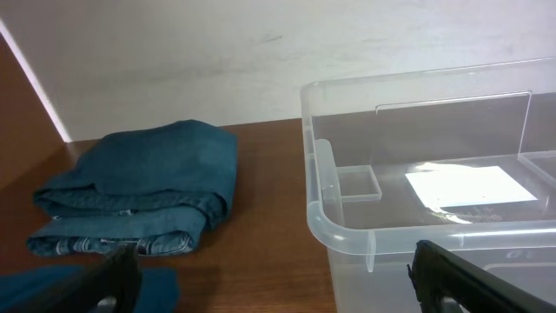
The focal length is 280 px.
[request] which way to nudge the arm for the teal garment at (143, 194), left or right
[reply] For alignment with the teal garment at (143, 194), the direction of travel is left.
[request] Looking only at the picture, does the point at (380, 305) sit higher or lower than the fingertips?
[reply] The point at (380, 305) is lower in the picture.
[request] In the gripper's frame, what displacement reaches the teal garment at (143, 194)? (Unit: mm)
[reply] The TCP reaches the teal garment at (143, 194) after a tool-frame translation of 171 millimetres left, 127 millimetres down and 228 millimetres forward.
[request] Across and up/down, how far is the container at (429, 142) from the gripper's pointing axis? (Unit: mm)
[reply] Aligning the claw with the container at (429, 142) in gripper coordinates takes 214 millimetres right and 84 millimetres down.
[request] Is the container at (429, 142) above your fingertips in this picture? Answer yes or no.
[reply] Yes.
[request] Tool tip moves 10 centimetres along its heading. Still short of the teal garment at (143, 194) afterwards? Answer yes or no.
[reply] Yes
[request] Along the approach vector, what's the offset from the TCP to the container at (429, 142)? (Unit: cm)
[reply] Ignoring sideways offset, the container at (429, 142) is ahead of the fingertips along the tool axis by 29.7 centimetres.
